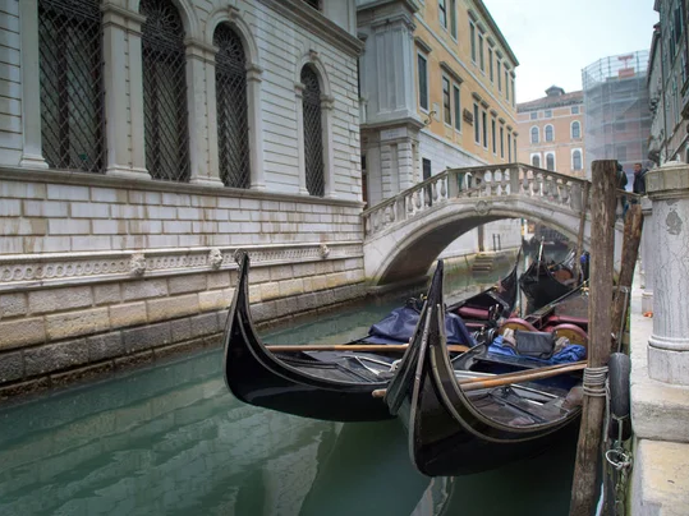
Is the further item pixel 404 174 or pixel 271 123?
pixel 404 174

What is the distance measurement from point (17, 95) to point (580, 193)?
636 cm

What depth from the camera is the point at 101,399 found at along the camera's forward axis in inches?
169

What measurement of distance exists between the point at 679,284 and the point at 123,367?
14.8ft

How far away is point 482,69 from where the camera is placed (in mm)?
17362

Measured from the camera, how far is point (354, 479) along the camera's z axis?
299 cm

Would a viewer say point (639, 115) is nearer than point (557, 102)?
Yes

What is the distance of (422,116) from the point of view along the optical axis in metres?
12.2

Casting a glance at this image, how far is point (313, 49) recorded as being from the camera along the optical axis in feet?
25.9

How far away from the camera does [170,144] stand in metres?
5.90

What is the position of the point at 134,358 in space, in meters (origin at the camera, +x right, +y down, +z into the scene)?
(-1.90, 0.91, 5.08)

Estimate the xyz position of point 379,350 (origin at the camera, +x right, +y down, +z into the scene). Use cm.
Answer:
(24, 63, 384)

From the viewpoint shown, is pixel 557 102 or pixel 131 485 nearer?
pixel 131 485

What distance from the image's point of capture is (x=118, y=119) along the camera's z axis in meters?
5.08

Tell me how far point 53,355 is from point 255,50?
4192mm

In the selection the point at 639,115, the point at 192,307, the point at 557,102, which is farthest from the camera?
the point at 557,102

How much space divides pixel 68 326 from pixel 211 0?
150 inches

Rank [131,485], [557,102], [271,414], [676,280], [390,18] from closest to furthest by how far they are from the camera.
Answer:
1. [676,280]
2. [131,485]
3. [271,414]
4. [390,18]
5. [557,102]

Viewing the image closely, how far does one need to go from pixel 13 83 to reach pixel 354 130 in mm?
5397

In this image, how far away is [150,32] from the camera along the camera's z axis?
5.58m

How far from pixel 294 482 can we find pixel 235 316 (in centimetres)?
96

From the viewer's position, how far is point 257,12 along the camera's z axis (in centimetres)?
682

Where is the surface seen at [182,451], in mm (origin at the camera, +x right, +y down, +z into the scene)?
(-971, 1159, 3364)
